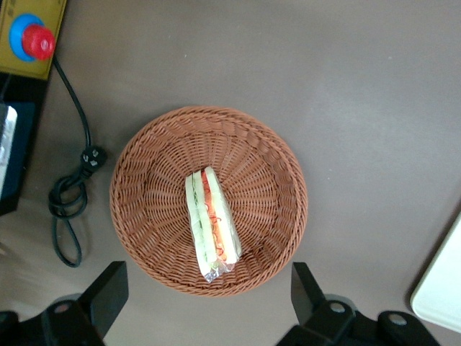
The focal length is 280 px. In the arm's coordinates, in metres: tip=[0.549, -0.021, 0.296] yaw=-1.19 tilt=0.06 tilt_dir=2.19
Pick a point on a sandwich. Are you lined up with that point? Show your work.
Sandwich: pixel (211, 224)
Where the gripper would land: (234, 178)
Gap right in the picture ≈ -0.028 m
Gap up in the picture ≈ -0.049 m
Picture right, in the arm's axes = (cos(yaw), sin(yaw)) = (cos(-1.19), sin(-1.19)) = (0.372, -0.928)
Picture up, in the arm's axes = (-sin(yaw), cos(yaw)) = (0.928, 0.372)
Move = gap right × picture right + gap up × picture up = -0.028 × (0.372, -0.928) + (-0.049) × (0.928, 0.372) = (-0.056, 0.008) m
Goal = tip + move = (0.549, -0.021) + (-0.056, 0.008) = (0.493, -0.013) m
Distance to move = √((-0.056)² + 0.008²) = 0.057 m
Lined up (within 0.02 m)? 0.057 ≥ 0.02, so no
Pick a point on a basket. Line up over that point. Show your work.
Basket: pixel (144, 209)
Where the gripper would land: (234, 178)
Gap right in the picture ≈ -0.150 m
Gap up in the picture ≈ -0.053 m
Picture right, in the arm's axes = (cos(yaw), sin(yaw)) = (cos(-1.19), sin(-1.19)) = (0.372, -0.928)
Picture up, in the arm's axes = (-sin(yaw), cos(yaw)) = (0.928, 0.372)
Move = gap right × picture right + gap up × picture up = -0.150 × (0.372, -0.928) + (-0.053) × (0.928, 0.372) = (-0.105, 0.119) m
Goal = tip + move = (0.549, -0.021) + (-0.105, 0.119) = (0.444, 0.098) m
Distance to move = √((-0.105)² + 0.119²) = 0.159 m
Lined up to begin with (within 0.02 m)? 0.159 ≥ 0.02, so no
